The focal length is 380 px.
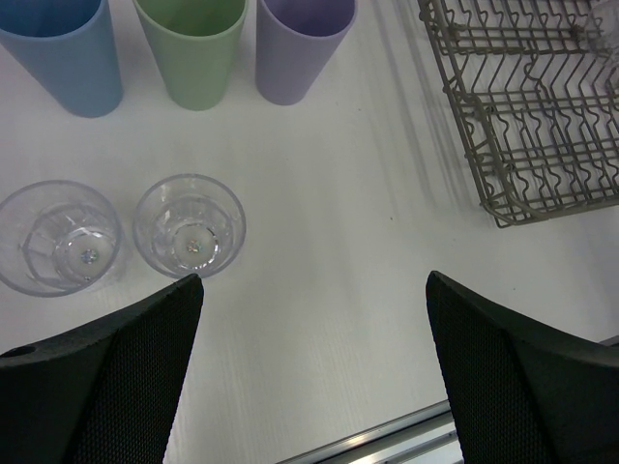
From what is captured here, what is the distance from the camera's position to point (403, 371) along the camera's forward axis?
400 millimetres

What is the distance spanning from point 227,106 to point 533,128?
0.414 m

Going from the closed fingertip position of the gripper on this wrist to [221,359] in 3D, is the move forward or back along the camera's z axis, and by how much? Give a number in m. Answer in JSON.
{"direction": "forward", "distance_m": 0.206}

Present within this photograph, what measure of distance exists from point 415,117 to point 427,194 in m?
0.102

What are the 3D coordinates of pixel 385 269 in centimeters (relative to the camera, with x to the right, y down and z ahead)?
(7.8, 4.0, 41.9)

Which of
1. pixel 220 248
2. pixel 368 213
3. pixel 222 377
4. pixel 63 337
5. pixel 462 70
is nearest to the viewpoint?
pixel 63 337

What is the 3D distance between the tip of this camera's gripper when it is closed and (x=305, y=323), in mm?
245

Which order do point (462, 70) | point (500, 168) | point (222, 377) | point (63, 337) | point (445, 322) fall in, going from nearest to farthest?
1. point (63, 337)
2. point (445, 322)
3. point (222, 377)
4. point (500, 168)
5. point (462, 70)

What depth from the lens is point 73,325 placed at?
33.0 centimetres

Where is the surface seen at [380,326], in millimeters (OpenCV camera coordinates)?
(70, 99, 404)

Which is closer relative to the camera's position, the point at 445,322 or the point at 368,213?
the point at 445,322

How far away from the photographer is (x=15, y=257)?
28.0cm

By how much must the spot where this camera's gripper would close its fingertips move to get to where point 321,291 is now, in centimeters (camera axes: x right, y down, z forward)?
(0.8, 4.2, 24.5)

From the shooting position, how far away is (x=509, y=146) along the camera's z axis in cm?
49.9

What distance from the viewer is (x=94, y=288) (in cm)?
34.0

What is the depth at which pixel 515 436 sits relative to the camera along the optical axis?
0.267ft

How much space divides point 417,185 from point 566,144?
253mm

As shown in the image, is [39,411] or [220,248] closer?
[39,411]

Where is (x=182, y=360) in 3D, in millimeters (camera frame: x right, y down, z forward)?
(-45, 43, 127)

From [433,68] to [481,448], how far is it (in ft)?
1.640

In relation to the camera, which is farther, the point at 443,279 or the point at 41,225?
the point at 41,225

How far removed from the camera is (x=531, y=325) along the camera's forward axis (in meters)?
0.092

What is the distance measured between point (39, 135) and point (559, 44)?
702 millimetres

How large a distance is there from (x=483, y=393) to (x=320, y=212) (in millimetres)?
325

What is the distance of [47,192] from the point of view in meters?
0.276

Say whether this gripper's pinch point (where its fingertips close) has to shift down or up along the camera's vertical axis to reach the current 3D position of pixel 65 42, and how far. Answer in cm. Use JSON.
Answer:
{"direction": "up", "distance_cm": 15.0}

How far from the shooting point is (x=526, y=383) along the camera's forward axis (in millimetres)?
77
